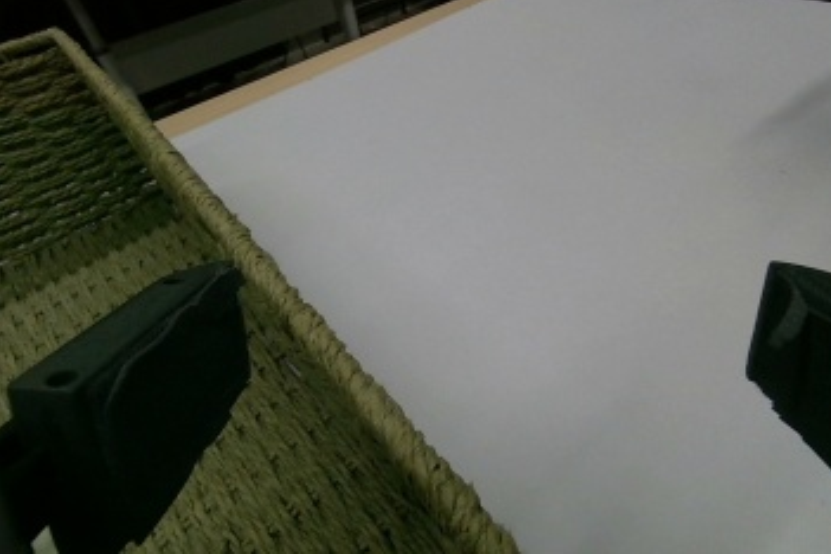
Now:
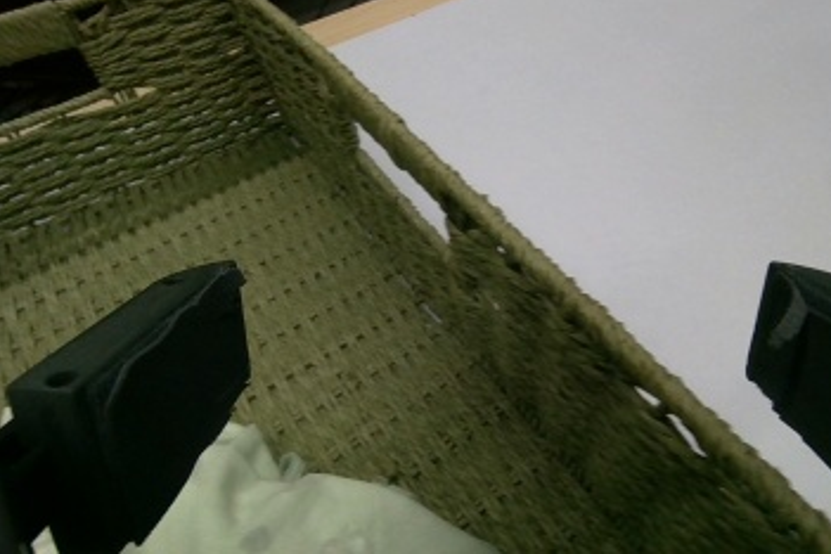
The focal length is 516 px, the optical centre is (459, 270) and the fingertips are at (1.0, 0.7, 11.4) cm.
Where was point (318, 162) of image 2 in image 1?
[193, 225]
